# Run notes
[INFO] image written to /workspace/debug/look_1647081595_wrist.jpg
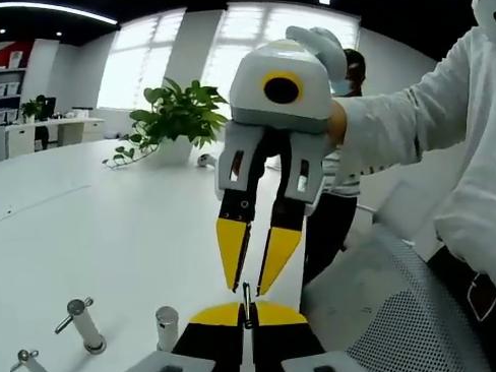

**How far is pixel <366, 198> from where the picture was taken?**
approximately 73.3 inches

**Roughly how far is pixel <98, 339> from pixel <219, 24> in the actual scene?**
approximately 128.3 inches

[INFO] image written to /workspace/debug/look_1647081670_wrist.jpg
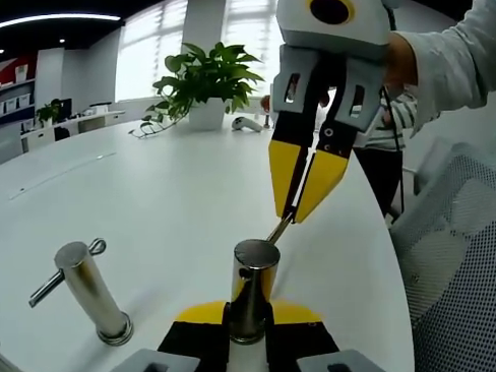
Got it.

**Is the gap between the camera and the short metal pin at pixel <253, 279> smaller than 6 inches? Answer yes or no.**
yes

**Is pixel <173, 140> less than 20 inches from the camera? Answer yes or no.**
no

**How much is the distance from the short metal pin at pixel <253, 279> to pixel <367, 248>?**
approximately 6.9 inches

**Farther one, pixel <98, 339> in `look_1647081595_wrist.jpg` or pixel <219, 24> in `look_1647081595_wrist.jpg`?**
pixel <219, 24> in `look_1647081595_wrist.jpg`

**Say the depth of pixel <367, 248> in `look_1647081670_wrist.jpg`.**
approximately 7.9 inches

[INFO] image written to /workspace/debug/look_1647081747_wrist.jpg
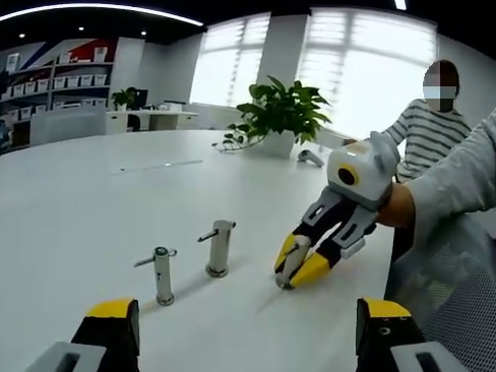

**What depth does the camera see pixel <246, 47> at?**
approximately 124.1 inches

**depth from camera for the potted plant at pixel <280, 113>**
approximately 33.9 inches

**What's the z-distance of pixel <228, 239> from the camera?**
approximately 8.5 inches

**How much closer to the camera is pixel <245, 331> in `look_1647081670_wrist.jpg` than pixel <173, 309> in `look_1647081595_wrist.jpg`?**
2.1 inches

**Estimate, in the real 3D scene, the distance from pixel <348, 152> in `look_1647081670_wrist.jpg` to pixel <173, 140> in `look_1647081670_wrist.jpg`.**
approximately 22.5 inches

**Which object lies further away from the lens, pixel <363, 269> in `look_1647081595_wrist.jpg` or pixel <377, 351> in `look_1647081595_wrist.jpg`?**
pixel <363, 269> in `look_1647081595_wrist.jpg`

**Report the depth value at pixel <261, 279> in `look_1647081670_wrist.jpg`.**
approximately 3.3 inches

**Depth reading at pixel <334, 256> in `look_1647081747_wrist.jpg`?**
approximately 8.4 inches

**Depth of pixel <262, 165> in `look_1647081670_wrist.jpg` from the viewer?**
approximately 17.0 inches

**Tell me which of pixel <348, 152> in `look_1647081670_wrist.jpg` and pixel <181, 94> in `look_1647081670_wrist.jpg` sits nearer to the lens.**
pixel <348, 152> in `look_1647081670_wrist.jpg`

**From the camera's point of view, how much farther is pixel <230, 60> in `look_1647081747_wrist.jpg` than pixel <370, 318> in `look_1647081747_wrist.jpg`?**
approximately 131.7 inches

